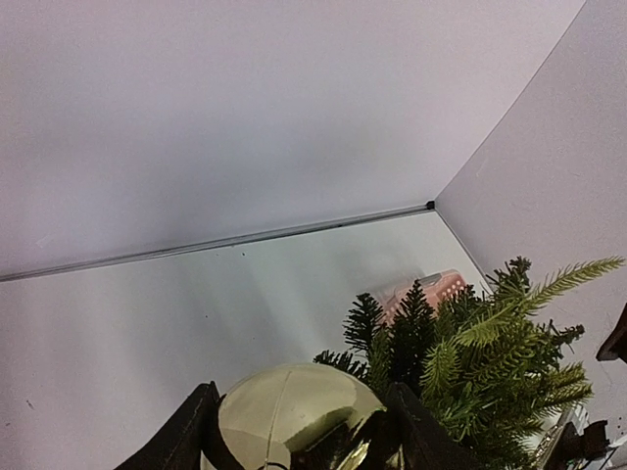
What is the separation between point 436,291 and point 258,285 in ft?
1.295

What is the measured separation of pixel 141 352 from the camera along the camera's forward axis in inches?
16.14

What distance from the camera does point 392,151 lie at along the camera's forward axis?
64.3 centimetres

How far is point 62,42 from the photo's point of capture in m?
0.221

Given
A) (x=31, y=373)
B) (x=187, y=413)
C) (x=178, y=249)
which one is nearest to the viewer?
(x=187, y=413)

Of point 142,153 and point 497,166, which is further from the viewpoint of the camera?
point 497,166

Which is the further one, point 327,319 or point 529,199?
point 529,199

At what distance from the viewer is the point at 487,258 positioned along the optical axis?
0.856 meters

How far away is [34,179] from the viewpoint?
313 mm

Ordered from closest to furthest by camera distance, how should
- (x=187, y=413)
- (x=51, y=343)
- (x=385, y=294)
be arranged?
(x=187, y=413) < (x=51, y=343) < (x=385, y=294)

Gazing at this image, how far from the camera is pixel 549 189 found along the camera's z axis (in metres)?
0.678

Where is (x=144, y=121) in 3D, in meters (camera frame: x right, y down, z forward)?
(-0.187, -0.126, 0.346)

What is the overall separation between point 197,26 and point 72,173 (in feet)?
0.759

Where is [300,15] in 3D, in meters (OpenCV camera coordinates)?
(-0.005, -0.244, 0.326)

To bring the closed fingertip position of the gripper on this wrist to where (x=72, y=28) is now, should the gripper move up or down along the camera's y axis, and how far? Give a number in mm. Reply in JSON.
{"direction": "up", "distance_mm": 238}

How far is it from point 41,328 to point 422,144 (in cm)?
77.8

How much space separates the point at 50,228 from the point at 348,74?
0.478m

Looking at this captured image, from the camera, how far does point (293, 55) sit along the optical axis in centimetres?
37.0

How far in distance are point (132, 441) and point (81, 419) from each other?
0.073 m

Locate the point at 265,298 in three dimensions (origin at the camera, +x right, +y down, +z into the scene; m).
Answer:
(-0.064, 0.115, 0.549)

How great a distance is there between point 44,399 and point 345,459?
1.500 ft

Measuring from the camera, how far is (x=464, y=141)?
759 mm

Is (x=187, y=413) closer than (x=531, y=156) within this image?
Yes

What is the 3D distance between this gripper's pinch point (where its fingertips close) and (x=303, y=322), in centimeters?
46.4

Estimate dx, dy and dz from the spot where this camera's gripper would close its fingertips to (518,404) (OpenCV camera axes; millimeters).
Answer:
(132, 55, 63)

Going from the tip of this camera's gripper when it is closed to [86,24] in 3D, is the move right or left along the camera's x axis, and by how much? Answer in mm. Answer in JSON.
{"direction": "left", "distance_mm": 202}

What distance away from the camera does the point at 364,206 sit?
78.5 cm
